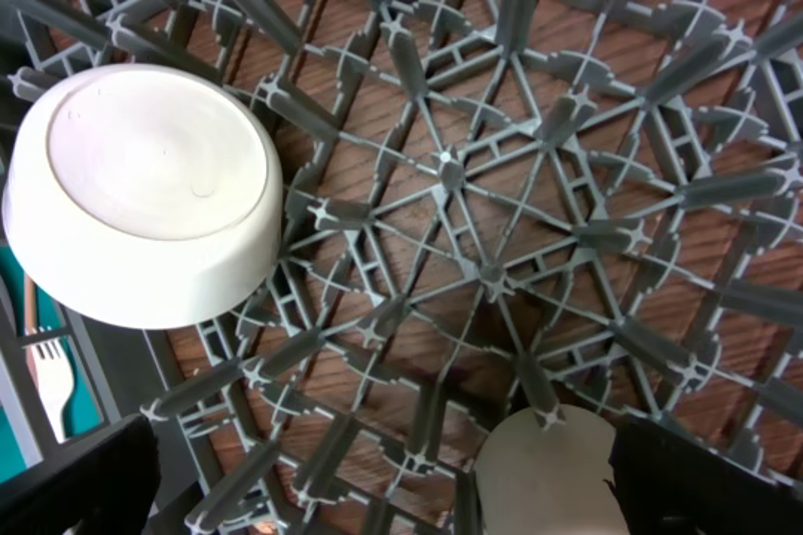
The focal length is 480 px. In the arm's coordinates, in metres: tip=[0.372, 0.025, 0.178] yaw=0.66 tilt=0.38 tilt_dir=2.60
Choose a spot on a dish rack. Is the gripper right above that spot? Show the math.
Dish rack: pixel (787, 88)
Spot straight below the gripper: (432, 305)
Offset right in the picture ≈ 0.168 m
Offset up in the picture ≈ 0.110 m
Picture right, in the arm's axes = (cos(yaw), sin(yaw)) = (cos(0.66), sin(0.66)) = (0.790, 0.613)
Picture up, in the arm's axes = (-sin(yaw), cos(yaw)) = (-0.613, 0.790)
Move = offset right × picture right + offset up × picture up = 0.168 × (0.790, 0.613) + 0.110 × (-0.613, 0.790) = (0.065, 0.190) m
Goal = tip + move = (0.372, 0.025) + (0.065, 0.190) = (0.437, 0.215) m
Length of the move = √(0.065² + 0.190²) = 0.201 m
Lined up (within 0.02 m)? 0.201 ≥ 0.02, so no
